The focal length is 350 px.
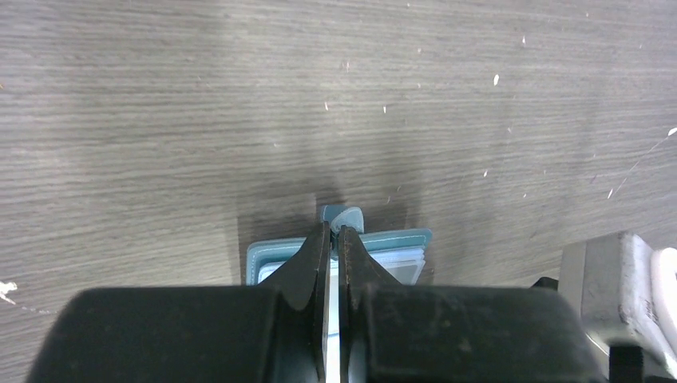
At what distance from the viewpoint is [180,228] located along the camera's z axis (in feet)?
0.55

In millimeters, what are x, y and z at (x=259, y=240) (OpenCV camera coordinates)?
(-43, 26, 187)

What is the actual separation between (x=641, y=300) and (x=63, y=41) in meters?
0.22

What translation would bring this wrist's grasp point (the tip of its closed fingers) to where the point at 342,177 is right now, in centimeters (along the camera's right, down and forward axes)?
(0.6, -2.7, 4.6)

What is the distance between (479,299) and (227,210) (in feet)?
0.52

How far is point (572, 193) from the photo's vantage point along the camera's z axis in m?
0.28

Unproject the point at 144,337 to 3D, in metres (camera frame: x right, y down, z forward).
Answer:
(-0.018, 0.013, 0.031)

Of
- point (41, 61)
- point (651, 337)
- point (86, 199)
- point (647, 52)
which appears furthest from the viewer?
point (647, 52)

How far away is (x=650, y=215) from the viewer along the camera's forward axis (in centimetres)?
34.9

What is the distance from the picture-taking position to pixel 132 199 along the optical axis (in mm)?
156

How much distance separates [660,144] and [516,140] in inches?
7.32

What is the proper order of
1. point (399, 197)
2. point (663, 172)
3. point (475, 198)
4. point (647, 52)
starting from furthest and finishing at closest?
1. point (663, 172)
2. point (647, 52)
3. point (475, 198)
4. point (399, 197)

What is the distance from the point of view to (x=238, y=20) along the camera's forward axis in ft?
0.49

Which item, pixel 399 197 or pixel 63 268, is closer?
pixel 63 268

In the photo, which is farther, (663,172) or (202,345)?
(663,172)

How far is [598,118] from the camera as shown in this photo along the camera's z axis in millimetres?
266

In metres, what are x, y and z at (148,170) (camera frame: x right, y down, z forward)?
(-0.086, -0.010, 0.155)

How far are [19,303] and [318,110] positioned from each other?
0.533ft

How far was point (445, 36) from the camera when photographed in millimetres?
191

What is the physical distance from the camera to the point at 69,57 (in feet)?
0.43

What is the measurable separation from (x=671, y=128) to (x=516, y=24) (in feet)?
0.74

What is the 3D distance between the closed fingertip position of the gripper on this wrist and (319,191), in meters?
0.05

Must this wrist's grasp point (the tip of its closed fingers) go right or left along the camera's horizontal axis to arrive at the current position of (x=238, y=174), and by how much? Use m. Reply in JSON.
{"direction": "left", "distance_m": 0.047}

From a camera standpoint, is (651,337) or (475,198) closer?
(651,337)

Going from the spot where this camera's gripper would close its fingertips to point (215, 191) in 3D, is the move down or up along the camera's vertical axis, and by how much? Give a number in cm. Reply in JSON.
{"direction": "up", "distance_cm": 1.9}

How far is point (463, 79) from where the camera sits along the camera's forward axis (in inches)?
8.08

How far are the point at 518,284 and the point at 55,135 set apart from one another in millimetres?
331
